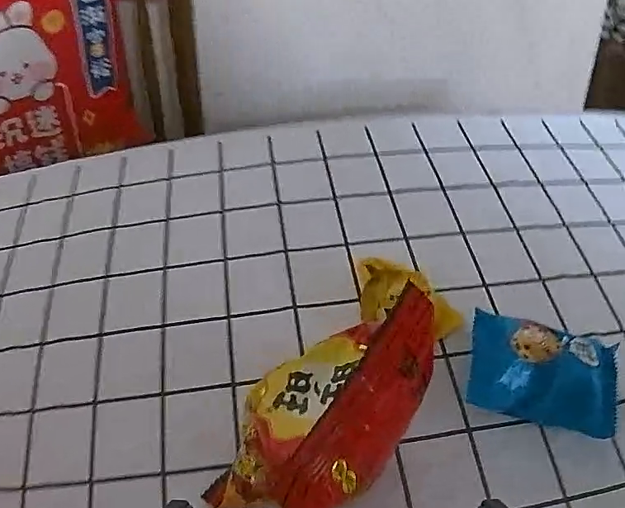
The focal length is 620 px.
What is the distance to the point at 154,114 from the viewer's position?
3.413 feet

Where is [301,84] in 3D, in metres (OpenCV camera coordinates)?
(-0.021, -0.320, 1.135)

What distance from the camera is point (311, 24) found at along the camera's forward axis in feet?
3.48

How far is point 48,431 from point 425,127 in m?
0.35

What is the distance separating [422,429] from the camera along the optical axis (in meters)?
0.29

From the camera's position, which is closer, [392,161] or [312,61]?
[392,161]

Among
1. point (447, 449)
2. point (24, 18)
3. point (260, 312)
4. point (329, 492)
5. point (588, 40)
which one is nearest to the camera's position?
point (329, 492)

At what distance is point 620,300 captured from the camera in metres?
0.35

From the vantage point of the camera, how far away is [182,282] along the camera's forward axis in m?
0.37

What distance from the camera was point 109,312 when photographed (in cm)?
35.7

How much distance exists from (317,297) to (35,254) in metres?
0.20

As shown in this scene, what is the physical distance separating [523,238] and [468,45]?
859 millimetres

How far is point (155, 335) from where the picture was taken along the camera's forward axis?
1.121 feet

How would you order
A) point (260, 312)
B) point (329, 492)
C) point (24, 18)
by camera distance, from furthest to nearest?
point (24, 18), point (260, 312), point (329, 492)

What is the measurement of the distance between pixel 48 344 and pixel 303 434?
19.4 centimetres

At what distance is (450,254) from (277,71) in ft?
2.67

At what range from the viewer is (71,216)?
0.42 metres

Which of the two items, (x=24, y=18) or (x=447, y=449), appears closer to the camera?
(x=447, y=449)

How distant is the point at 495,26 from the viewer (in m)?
1.12

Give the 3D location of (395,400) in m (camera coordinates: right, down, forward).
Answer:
(0.032, 0.057, 0.236)

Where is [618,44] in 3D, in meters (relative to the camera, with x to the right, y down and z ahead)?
(1.318, -0.979, 2.388)

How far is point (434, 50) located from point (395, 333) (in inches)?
39.82

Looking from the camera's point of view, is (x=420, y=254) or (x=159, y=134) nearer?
(x=420, y=254)
